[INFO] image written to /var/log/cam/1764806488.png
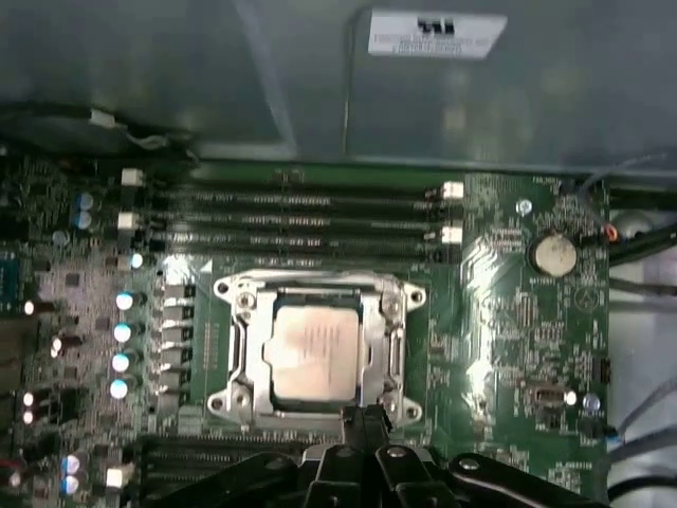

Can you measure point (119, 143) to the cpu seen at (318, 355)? ~13.3 cm.
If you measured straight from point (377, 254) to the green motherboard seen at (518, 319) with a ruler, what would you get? ~7.7 cm.
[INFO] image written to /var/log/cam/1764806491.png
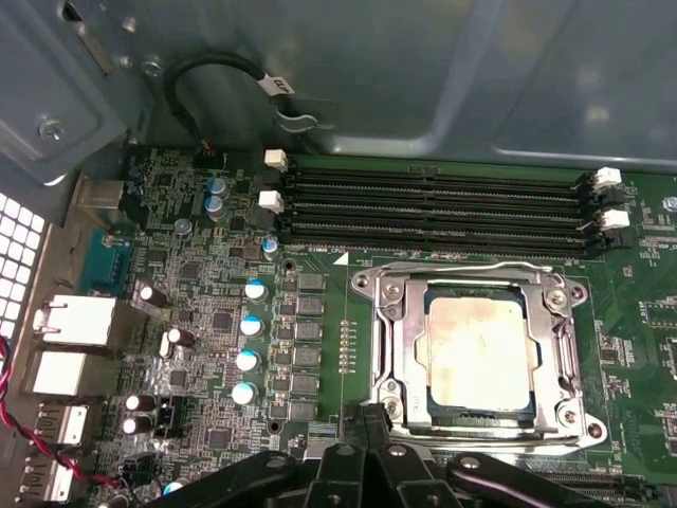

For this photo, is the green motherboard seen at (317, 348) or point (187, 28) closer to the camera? Point (187, 28).
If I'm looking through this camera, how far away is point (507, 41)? ~13.8 cm.
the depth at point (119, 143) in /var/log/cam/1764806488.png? ~18.9 cm.
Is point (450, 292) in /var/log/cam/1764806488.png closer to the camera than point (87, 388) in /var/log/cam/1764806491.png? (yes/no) No.
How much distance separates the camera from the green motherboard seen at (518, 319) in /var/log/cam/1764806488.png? ~20.5 cm.
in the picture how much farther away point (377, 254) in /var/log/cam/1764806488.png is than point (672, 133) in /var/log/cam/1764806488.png ~5.1 cm.
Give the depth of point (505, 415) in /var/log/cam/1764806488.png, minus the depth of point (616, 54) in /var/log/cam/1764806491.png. 6.3 cm.
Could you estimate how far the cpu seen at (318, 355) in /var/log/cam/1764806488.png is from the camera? ~19.5 cm.
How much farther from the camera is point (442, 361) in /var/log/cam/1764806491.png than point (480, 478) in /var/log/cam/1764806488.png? 6.3 cm.
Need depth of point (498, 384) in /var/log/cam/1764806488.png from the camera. ~20.3 cm.
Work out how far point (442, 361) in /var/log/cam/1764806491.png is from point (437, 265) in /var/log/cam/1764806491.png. ~4.2 cm.
